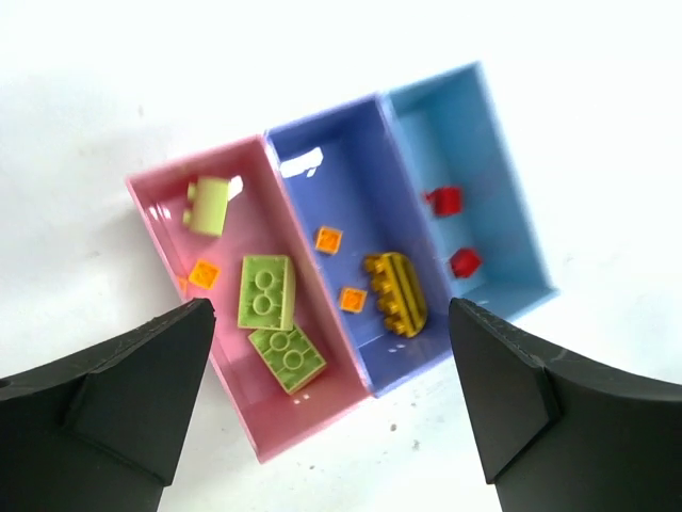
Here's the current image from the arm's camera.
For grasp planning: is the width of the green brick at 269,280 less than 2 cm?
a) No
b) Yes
a)
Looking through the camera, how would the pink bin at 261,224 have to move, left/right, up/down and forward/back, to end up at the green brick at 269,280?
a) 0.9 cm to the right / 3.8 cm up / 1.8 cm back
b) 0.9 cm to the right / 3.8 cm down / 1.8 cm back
b)
